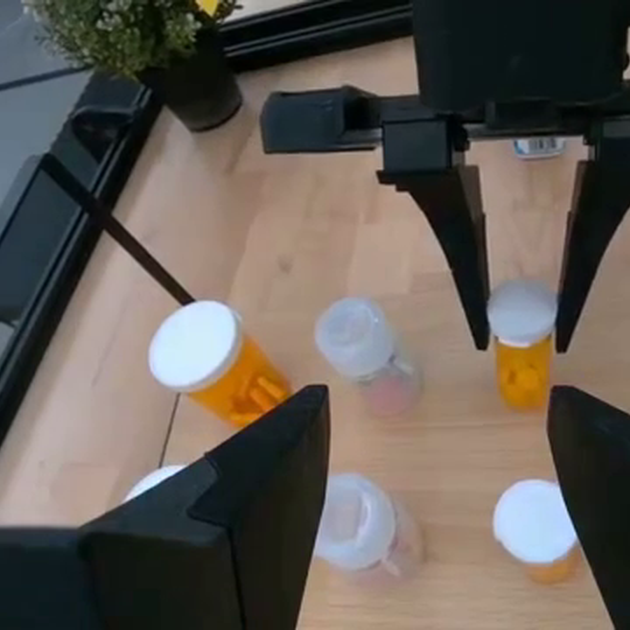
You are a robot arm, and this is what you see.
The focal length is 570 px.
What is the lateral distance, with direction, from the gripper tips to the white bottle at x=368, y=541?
Left 18 millimeters.
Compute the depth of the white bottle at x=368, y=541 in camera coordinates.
197 millimeters.
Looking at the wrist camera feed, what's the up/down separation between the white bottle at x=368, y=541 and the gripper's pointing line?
Down 84 millimeters.
